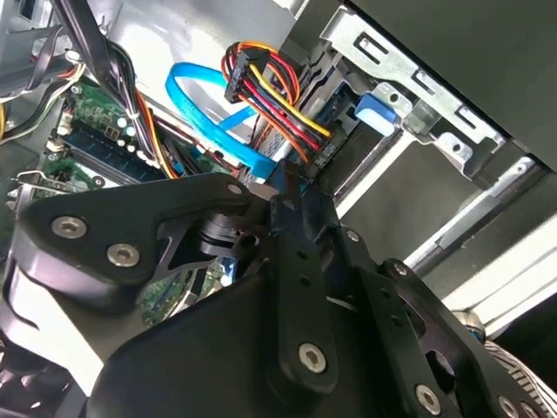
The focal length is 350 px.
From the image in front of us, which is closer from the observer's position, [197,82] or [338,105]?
[338,105]

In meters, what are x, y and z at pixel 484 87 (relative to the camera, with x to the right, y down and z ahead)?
(0.071, -0.041, 0.117)

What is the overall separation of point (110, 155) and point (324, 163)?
21.1 cm

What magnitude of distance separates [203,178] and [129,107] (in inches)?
5.86

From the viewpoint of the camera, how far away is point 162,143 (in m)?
0.249

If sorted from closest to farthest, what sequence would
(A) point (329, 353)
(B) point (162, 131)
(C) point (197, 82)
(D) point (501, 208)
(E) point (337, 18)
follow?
(A) point (329, 353)
(E) point (337, 18)
(D) point (501, 208)
(B) point (162, 131)
(C) point (197, 82)

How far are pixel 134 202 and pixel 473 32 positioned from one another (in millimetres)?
114

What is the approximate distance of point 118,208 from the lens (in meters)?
0.079

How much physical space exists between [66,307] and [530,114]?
0.150 metres

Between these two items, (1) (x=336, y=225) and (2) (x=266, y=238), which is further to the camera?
(1) (x=336, y=225)

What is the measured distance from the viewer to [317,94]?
0.512 feet

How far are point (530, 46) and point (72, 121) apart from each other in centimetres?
31.3

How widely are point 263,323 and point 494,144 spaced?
0.118 m

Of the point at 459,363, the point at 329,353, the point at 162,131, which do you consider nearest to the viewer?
the point at 329,353

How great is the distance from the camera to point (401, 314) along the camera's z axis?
0.087 m

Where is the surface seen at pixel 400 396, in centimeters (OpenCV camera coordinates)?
(2.3, 3.5, 6.4)

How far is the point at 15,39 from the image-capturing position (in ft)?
0.622

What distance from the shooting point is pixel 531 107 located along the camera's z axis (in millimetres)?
119

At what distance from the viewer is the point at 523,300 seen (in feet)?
1.327

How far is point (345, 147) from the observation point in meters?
0.153

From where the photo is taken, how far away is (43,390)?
295 mm

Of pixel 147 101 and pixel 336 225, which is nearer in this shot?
pixel 336 225

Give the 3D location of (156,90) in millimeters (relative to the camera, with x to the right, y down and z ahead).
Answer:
(-103, -100, 294)
